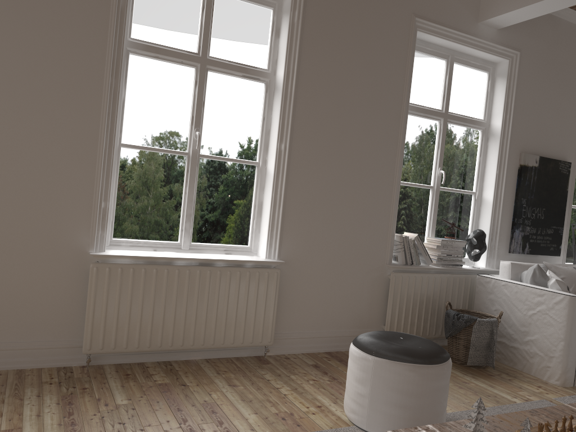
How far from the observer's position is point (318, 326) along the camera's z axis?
3665mm

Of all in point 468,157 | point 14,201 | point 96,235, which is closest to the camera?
point 14,201

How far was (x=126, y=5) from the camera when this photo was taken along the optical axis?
9.64 feet

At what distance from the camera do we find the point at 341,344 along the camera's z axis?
375 cm

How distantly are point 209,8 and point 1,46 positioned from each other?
1288 millimetres

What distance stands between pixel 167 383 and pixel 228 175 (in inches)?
56.1

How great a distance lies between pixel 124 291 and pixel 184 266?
381 mm

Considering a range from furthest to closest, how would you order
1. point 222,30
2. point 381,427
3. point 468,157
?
point 468,157 → point 222,30 → point 381,427

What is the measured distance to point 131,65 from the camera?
3.14 metres

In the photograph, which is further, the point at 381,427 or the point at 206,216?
the point at 206,216

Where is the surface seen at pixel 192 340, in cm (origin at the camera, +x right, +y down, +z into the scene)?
(-60, 79, 315)

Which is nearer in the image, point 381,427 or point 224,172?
point 381,427

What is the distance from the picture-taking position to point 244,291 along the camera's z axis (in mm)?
3294

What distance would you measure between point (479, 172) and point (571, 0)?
153 centimetres

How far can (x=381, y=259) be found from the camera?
3.88 meters

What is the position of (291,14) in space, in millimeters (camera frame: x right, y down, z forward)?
(25, -1378, 3419)

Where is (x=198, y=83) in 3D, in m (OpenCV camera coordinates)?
(-0.59, -0.88, 3.31)

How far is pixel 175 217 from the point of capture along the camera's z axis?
3338 mm

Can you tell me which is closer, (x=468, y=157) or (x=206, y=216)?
(x=206, y=216)

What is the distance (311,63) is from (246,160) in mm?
819

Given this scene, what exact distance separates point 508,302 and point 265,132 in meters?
2.27

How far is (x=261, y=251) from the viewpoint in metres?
3.53

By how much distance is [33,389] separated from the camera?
2.53 meters
